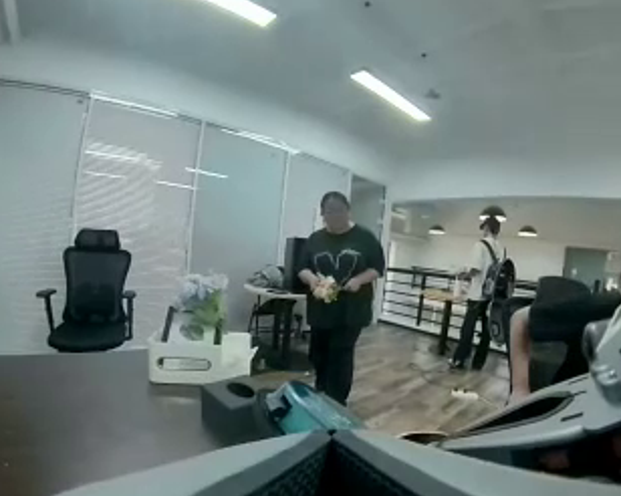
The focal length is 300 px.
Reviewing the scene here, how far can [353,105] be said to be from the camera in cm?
423.3

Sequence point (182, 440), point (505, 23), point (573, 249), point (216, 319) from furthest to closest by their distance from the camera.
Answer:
point (573, 249) → point (505, 23) → point (216, 319) → point (182, 440)

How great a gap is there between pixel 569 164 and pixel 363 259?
122.91 inches

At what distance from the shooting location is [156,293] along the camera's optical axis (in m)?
2.793

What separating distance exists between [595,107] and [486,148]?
1.489 m

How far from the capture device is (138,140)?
2635mm

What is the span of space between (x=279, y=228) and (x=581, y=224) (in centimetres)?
413.3

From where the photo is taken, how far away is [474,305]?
9.640 feet

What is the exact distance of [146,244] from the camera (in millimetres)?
2736

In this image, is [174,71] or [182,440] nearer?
[182,440]

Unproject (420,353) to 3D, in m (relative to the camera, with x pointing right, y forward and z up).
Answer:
(1.328, 3.389, -1.273)

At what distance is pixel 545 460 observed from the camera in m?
0.105

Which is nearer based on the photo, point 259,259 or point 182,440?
point 182,440

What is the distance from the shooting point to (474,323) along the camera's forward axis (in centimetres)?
292.3

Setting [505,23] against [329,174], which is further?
[329,174]

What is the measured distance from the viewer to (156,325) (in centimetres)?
278.5

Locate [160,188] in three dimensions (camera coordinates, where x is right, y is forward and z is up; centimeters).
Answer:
(-144.0, 280.1, 58.8)

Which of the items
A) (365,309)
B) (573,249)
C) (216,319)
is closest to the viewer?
(216,319)

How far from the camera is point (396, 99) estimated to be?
303.6cm

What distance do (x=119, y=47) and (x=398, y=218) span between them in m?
4.500

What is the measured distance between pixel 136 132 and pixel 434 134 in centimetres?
394.5

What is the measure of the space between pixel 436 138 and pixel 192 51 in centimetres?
345.1

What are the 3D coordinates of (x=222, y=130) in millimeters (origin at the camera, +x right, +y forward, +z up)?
(-939, 3162, 1269)
